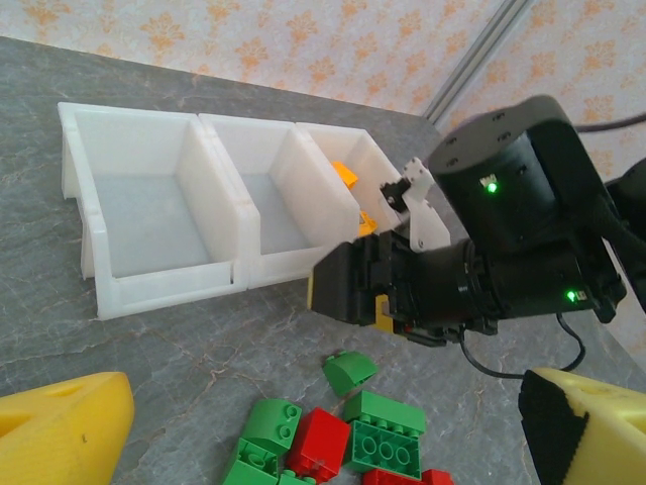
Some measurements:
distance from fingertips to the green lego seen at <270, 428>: 22 centimeters
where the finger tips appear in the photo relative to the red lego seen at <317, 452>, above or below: above
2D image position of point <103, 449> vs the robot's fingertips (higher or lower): lower
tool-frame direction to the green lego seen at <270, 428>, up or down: down
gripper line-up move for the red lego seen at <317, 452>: left by 0 centimeters and down by 19 centimeters
